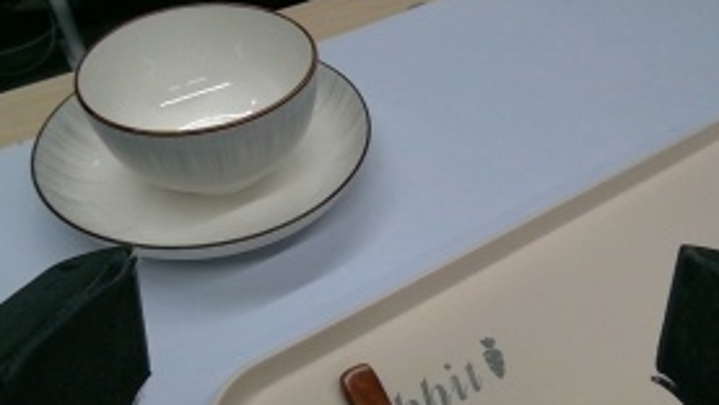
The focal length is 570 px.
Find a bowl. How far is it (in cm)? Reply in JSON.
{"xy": [193, 81], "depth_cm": 31.2}
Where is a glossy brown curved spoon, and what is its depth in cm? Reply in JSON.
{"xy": [362, 385], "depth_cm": 23.3}
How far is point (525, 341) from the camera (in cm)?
25.2
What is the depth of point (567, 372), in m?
0.243
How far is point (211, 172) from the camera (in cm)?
25.8
